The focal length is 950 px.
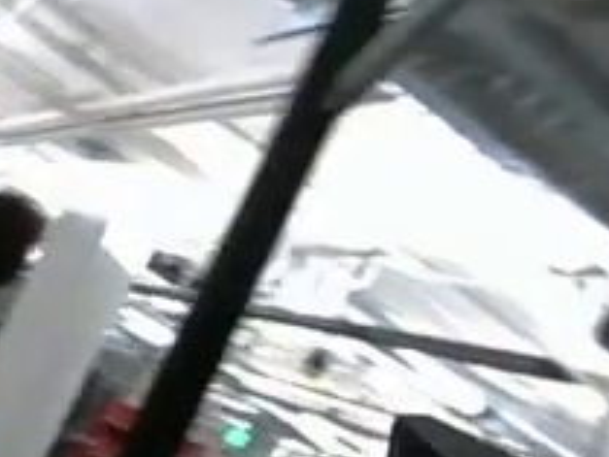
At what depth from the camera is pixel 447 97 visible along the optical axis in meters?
3.056

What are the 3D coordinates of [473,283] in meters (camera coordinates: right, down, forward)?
(0.782, 0.278, 4.909)

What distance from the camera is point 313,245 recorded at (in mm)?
5136

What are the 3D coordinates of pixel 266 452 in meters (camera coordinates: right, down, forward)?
(-0.218, 1.276, 5.416)

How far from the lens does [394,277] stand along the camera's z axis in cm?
506.1

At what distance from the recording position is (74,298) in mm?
4988

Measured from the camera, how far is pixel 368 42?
0.770 metres

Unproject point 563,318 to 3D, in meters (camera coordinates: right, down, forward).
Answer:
(1.156, 0.430, 4.769)

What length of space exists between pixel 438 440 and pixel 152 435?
0.605 meters

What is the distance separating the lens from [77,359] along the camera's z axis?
4953mm

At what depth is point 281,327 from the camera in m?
5.296

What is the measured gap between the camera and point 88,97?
507.6 cm

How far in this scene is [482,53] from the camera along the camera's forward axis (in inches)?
117.02
